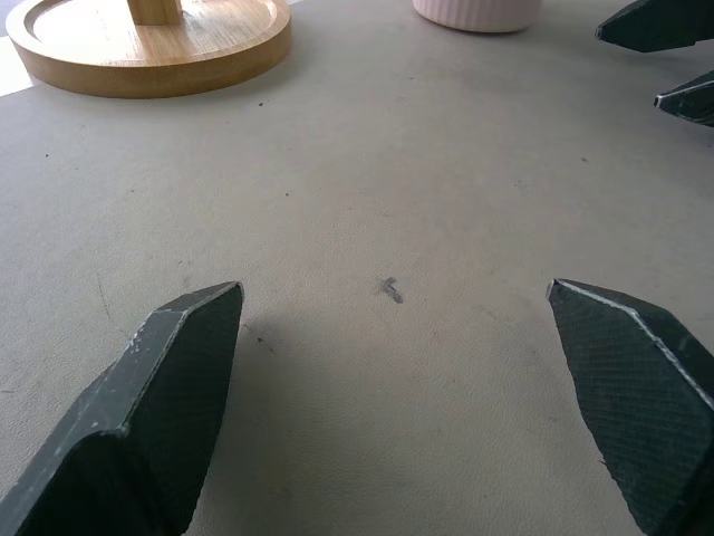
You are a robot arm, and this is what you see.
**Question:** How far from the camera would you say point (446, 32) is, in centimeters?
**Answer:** 25.4 cm

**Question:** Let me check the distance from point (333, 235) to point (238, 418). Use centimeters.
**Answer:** 5.9 cm

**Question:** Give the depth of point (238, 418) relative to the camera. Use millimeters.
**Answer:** 94 mm

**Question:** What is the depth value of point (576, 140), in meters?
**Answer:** 0.180 m

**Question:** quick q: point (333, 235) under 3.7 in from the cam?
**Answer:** nope

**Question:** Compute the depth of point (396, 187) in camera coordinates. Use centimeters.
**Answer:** 14.9 cm

